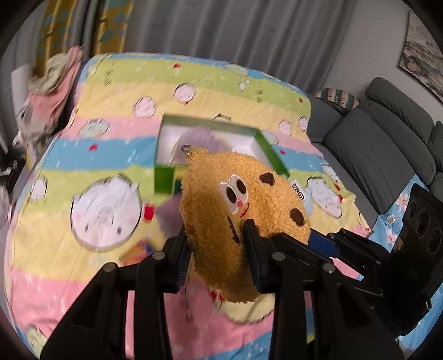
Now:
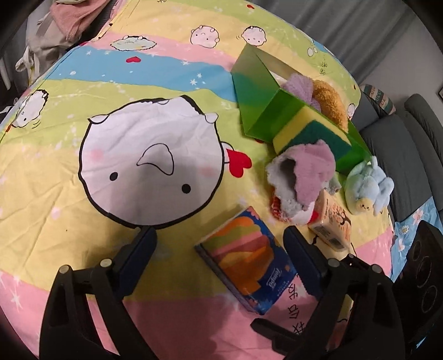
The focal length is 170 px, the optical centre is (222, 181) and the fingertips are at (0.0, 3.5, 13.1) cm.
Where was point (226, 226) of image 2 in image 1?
[130, 247]
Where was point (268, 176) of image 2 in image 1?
[158, 219]
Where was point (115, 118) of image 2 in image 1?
[85, 196]
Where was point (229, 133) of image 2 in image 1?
[147, 192]
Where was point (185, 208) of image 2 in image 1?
[118, 240]
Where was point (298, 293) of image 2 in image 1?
[189, 294]
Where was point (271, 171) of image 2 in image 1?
[159, 216]
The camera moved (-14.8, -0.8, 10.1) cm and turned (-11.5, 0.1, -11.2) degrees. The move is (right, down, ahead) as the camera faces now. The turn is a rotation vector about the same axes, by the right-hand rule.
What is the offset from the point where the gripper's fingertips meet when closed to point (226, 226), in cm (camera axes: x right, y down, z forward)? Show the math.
In image 1: (130, 247)
Lens distortion: too large to triangulate
Estimated depth ≈ 11.8 cm
Right of the camera = (x - centre x) * depth / focal length = (226 - 222) * 11.8 / 170 = 0.3 cm
Down from the camera = (y - centre y) * depth / focal length = (226 - 181) * 11.8 / 170 = 3.1 cm
From the fingertips = (right, down, depth) - fingertips = (0.3, 3.1, 11.8) - (0.0, 3.5, 13.1) = (0.3, -0.4, -1.3) cm
Between the fingers? yes
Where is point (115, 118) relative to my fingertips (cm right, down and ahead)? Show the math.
In image 1: (85, 196)
Lens distortion: too large to triangulate
Estimated depth ≈ 13.5 cm
Right of the camera ≈ -10.5 cm
Down from the camera ≈ -6.1 cm
From the fingertips = (right, down, depth) - fingertips = (-10.5, -6.1, 13.5) - (0.0, 3.5, 13.1) = (-10.5, -9.6, 0.4) cm
Between the fingers? no
